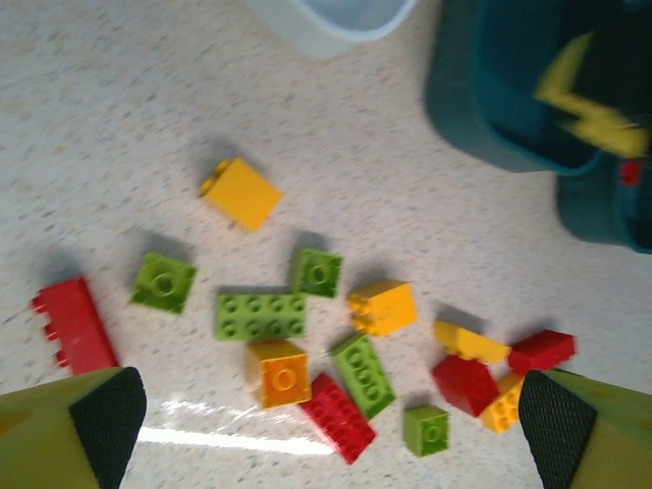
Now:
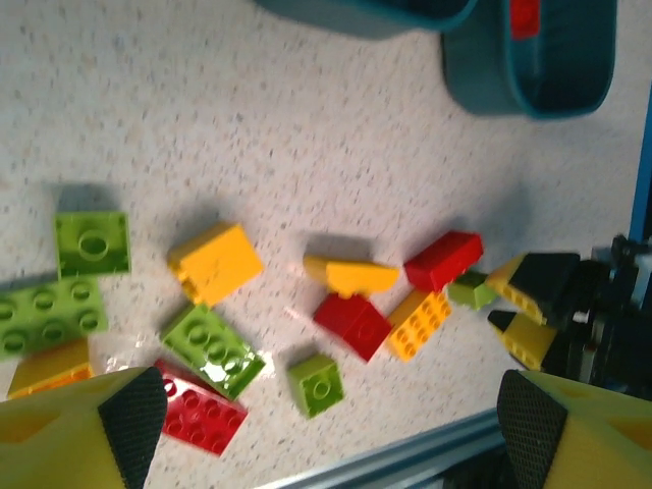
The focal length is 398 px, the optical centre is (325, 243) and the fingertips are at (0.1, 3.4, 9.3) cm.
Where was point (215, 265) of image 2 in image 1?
[389, 307]
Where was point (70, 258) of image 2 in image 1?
[305, 280]
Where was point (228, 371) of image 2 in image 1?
[368, 396]
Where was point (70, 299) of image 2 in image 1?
[291, 309]
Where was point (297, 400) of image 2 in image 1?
[409, 440]
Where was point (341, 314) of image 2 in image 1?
[461, 372]
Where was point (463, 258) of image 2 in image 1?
[559, 353]
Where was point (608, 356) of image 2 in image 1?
out of view
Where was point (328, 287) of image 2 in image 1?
[450, 349]
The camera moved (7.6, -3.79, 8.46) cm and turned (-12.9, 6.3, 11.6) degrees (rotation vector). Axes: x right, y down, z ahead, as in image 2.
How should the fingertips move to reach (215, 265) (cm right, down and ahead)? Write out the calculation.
Same point in image 1: (389, 307)
Lens distortion: small
With the camera's turn undone = (389, 307) rotated by (12.9, -6.3, -11.6) degrees = (347, 208)
Shift in x = 347 - 215 = 132 px
Pixels from centre = 347 - 325 = 22 px
Depth = (focal length × move right - pixels from centre × move ahead) / shift = (398 × 7.6 - 22 × 8.46) / 132 = (3024.8 - 186.12) / 132 = 2838.68 / 132 = 21.5 cm
Right of the camera = (x - centre x) × depth / focal length = (215 - 325) × 21.5 / 398 = -5.9 cm
Down from the camera = (y - centre y) × depth / focal length = (265 - 243) × 21.5 / 398 = 1.2 cm
From the fingertips = (right, down, depth) - fingertips = (-5.9, 1.2, 21.5) - (0.1, 3.4, 9.3) = (-6.0, -2.2, 12.2) cm
Is that point where the fingertips would close? no
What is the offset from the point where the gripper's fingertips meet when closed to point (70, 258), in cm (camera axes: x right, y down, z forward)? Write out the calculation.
Same point in image 1: (305, 280)
Lens distortion: small
With the camera's turn undone = (305, 280) rotated by (12.9, -6.3, -11.6) degrees = (260, 198)
Shift in x = 260 - 70 = 190 px
Pixels from centre = 260 - 325 = -65 px
Depth = (focal length × move right - pixels from centre × move ahead) / shift = (398 × 7.6 - (-65) × 8.46) / 190 = (3024.8 - (-549.9)) / 190 = 3574.7 / 190 = 18.8 cm
Right of the camera ≈ -12.2 cm
Down from the camera ≈ 0.7 cm
From the fingertips = (right, down, depth) - fingertips = (-12.2, 0.7, 18.8) - (0.1, 3.4, 9.3) = (-12.3, -2.7, 9.5) cm
Is that point where the fingertips would close? no
